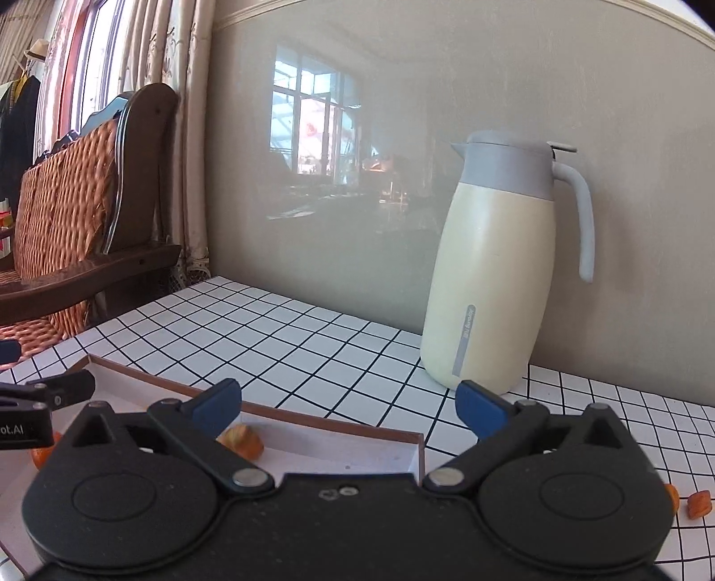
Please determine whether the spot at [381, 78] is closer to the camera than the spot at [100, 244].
Yes.
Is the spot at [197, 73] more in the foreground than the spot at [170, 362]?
No.
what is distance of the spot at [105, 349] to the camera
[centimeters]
35.5 cm.
